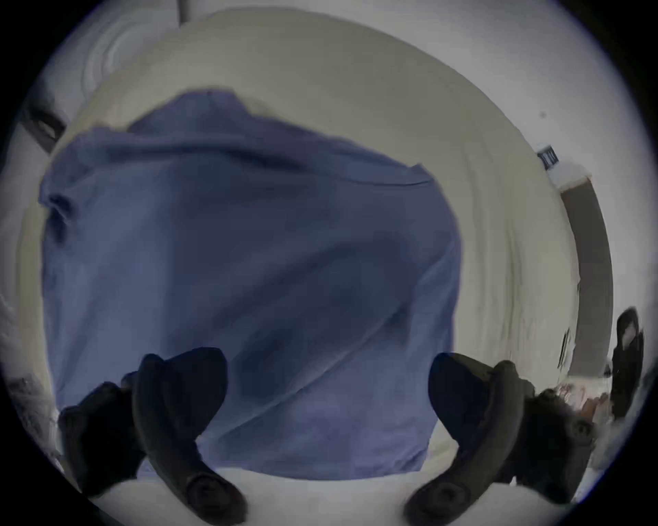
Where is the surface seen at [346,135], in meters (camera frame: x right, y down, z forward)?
(0.016, -0.115, 0.149)

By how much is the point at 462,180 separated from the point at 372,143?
12.4cm

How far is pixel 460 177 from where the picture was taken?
0.599ft

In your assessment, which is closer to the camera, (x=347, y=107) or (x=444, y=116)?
(x=347, y=107)

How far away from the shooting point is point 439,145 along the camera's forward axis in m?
0.183

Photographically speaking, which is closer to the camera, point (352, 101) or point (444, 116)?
point (352, 101)

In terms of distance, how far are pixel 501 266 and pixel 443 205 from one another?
0.120 meters

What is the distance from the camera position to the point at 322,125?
0.144 m

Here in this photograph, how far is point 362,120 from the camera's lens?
6.20 inches

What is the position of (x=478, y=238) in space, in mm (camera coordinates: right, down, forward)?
(166, -28, 174)

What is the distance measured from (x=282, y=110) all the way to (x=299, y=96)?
32mm

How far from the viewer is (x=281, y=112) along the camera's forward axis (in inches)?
5.40

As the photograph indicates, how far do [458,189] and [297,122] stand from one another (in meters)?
0.181

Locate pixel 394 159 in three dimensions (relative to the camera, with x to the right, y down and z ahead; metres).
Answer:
(0.061, -0.097, 0.158)

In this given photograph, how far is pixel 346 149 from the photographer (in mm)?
145

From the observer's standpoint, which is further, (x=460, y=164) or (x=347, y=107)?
(x=460, y=164)

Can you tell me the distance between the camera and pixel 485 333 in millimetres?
167

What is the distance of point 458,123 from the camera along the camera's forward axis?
0.219 meters

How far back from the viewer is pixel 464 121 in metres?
0.232

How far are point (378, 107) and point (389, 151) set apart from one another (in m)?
0.072

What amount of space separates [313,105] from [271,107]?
0.041m
